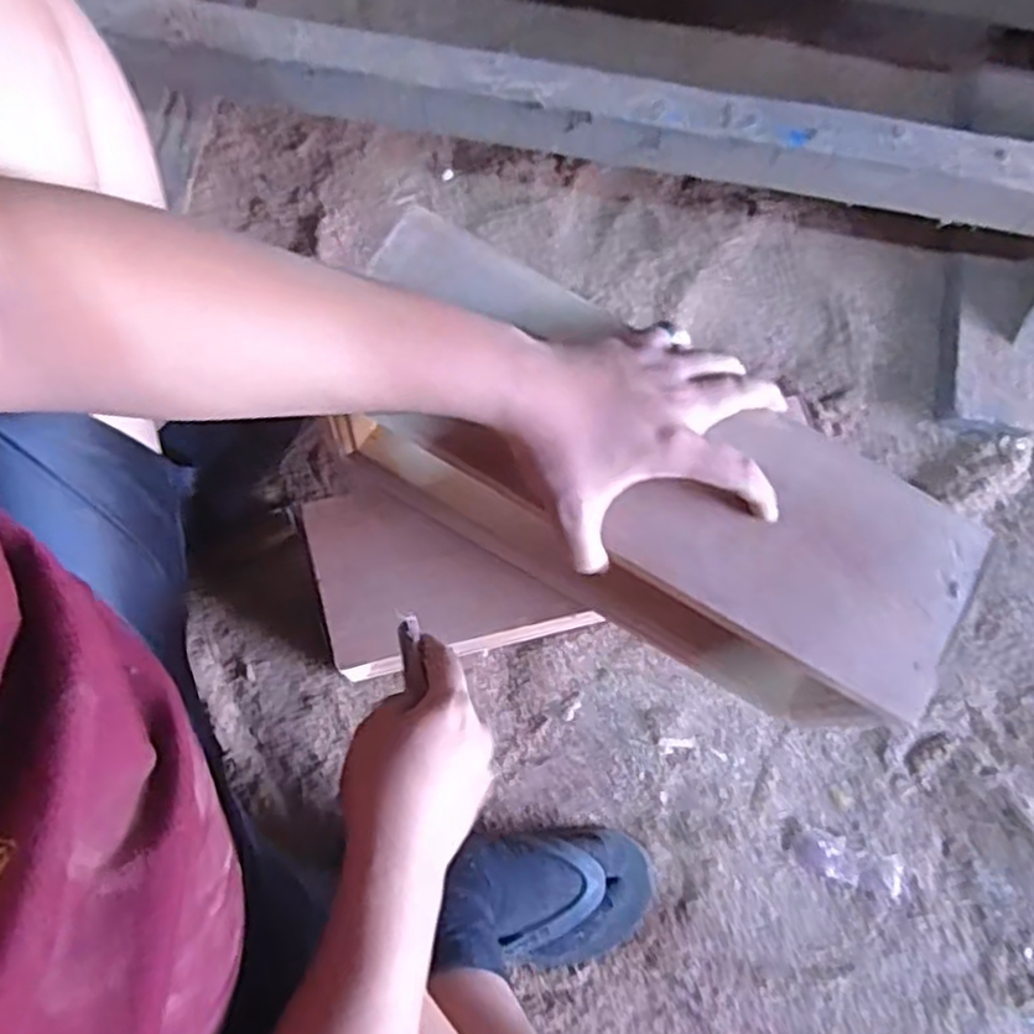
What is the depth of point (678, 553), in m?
0.467
